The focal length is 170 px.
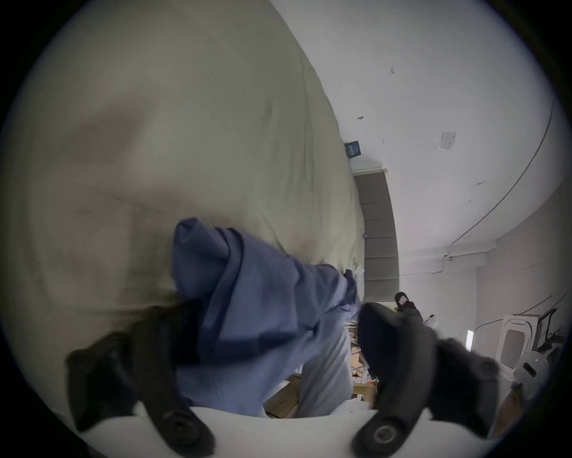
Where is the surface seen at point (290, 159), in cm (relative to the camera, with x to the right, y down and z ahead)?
(0.5, -8.7, 19.9)

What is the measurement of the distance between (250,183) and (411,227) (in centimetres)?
312.2

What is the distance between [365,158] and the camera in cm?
131.4

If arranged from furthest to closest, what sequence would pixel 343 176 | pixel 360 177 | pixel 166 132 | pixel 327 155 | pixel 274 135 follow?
1. pixel 360 177
2. pixel 343 176
3. pixel 327 155
4. pixel 274 135
5. pixel 166 132

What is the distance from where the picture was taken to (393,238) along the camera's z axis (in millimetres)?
1106

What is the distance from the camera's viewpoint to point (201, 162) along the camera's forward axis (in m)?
0.09

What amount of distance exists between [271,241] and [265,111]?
0.442 feet

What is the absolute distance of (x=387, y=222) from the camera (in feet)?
3.83

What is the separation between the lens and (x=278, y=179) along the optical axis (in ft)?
0.56

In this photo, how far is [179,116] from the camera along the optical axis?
0.224 ft

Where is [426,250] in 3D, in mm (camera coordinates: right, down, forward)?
(2899, 439, 2713)

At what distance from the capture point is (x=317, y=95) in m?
0.42

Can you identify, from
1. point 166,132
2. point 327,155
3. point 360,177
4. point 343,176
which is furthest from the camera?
point 360,177

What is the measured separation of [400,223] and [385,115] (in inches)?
77.41

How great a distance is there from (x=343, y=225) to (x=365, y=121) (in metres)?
0.95

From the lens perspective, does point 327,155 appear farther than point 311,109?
Yes

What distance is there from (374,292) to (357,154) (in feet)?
3.69

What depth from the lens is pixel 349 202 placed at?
2.565 feet

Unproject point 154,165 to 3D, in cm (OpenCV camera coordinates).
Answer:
(-6.2, -3.0, 6.0)

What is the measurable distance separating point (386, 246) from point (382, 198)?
1.360 feet

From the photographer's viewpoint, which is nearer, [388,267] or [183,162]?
[183,162]

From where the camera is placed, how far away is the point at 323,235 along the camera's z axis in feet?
1.05

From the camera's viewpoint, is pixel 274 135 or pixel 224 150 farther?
pixel 274 135
